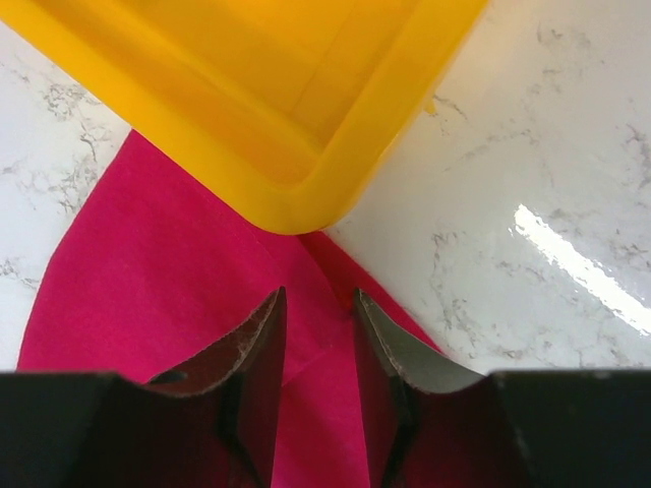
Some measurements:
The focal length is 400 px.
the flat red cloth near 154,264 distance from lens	186 mm
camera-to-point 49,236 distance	209 mm
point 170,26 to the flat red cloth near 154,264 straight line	104 mm
